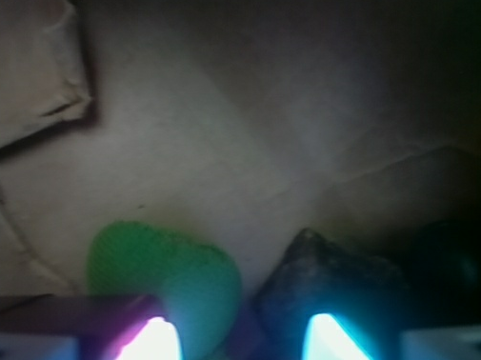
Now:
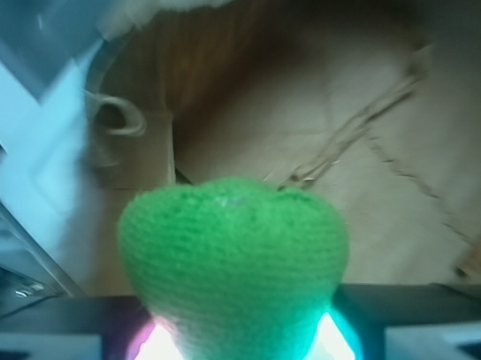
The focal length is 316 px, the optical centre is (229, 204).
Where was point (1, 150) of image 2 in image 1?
out of view
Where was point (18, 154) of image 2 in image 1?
out of view
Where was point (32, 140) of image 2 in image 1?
out of view
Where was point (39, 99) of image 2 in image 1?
out of view
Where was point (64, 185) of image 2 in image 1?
out of view
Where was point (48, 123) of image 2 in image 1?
out of view
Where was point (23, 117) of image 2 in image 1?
out of view
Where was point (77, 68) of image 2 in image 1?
out of view
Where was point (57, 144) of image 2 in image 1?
out of view
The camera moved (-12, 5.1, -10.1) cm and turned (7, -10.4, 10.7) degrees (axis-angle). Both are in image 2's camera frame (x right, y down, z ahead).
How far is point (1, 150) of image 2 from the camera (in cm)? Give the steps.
Match in image 1: out of view, so can't triangulate
Depth: about 20.7 cm
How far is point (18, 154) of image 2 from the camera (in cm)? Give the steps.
Match in image 1: out of view, so can't triangulate
Depth: about 20.4 cm
